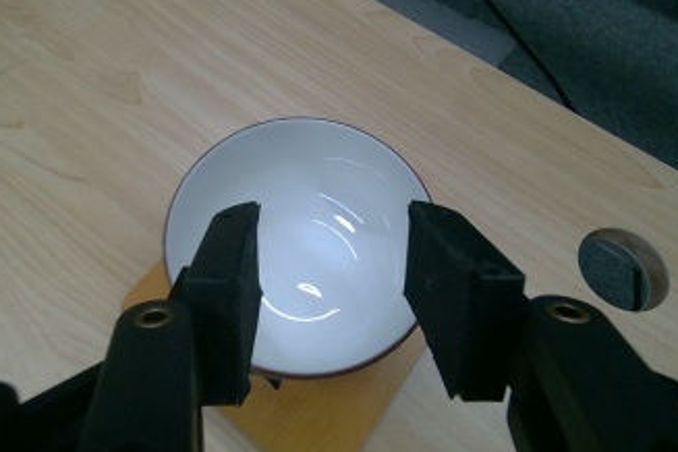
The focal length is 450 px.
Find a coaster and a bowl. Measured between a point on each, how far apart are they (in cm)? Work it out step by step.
Coaster: at (316, 417), depth ≈ 21.5 cm
Bowl: at (332, 185), depth ≈ 20.1 cm
Difference across the image ≈ 11.0 cm
Depth difference = 21.5 - 20.1 = 1.4 cm
Distance = sqrt(difference across the image^2 + depth difference^2) = sqrt(11.0^2 + 1.4^2) = 11.1 cm
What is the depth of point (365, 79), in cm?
31.0
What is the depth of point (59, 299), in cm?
24.3
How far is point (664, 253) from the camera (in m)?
0.26
